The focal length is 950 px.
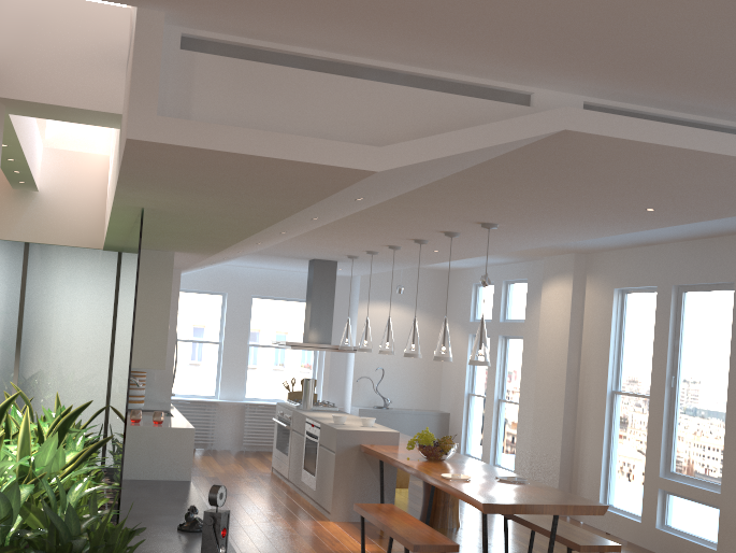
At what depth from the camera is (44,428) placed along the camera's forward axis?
24.7 ft

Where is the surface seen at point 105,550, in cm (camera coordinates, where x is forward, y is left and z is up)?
(421, 116, -121)

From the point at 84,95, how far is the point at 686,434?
19.1 feet

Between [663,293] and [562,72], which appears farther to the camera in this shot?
[663,293]

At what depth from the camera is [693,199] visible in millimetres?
5001

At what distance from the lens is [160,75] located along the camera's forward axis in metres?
3.40

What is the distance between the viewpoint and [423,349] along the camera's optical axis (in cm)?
1341

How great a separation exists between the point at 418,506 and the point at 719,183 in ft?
19.5

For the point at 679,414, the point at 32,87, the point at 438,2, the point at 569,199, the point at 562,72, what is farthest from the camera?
the point at 679,414

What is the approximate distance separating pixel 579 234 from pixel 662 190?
1.97m

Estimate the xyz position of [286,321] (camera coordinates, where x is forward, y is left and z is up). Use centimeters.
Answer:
(1357, 116, -64)

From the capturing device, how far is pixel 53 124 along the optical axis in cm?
850

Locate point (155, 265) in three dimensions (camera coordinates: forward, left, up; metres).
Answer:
(7.97, 1.76, 0.09)

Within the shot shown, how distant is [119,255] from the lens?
8.53m

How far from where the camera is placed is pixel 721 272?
761 cm

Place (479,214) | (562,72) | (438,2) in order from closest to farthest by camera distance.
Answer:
1. (438,2)
2. (562,72)
3. (479,214)

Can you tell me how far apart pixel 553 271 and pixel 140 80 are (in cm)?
749

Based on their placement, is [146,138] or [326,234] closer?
[146,138]

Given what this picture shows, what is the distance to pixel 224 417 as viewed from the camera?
1313 cm

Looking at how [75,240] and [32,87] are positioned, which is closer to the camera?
[32,87]

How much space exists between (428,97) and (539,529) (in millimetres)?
4207

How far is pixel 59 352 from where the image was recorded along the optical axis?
8.36 metres

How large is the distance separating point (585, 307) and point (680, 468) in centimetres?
222
